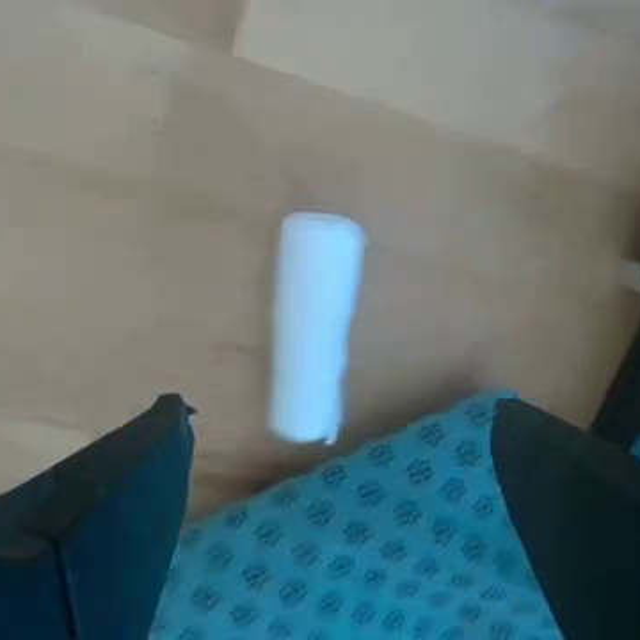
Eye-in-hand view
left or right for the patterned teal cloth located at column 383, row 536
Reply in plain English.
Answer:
Right, I think.
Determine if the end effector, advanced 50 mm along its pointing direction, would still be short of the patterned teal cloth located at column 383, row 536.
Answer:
yes
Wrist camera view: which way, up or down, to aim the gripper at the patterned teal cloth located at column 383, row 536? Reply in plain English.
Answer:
Move the hand down.
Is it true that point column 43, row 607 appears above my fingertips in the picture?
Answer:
No.
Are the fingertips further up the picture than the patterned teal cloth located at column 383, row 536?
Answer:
Yes.
